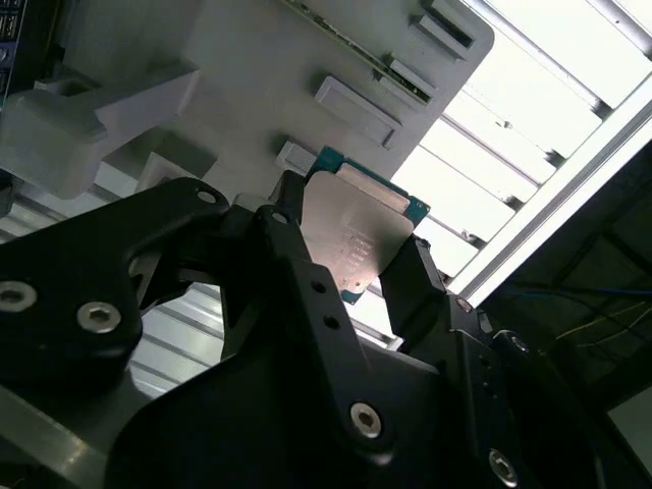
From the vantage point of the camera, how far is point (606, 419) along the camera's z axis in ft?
3.780

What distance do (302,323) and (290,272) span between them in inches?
0.56

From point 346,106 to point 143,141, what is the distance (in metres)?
0.140

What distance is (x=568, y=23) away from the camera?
0.240 metres

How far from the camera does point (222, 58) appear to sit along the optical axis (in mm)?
247

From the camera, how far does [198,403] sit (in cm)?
6.1

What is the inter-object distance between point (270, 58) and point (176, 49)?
0.058 meters

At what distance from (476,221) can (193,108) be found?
0.217 meters

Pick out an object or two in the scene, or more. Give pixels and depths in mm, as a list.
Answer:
- cpu (369, 216): 142 mm
- grey tray (255, 61): 247 mm

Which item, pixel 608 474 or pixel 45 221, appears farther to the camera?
pixel 45 221

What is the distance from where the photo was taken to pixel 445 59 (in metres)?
0.243

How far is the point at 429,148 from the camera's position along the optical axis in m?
0.278

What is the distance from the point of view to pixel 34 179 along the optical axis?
0.139 meters

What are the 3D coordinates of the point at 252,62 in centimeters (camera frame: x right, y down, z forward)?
(-4.5, -11.1, 24.7)

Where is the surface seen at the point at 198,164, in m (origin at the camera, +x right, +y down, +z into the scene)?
(-0.088, -0.054, 0.279)

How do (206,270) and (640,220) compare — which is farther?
(640,220)

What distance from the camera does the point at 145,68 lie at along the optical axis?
0.822ft

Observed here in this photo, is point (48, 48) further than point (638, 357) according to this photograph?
No
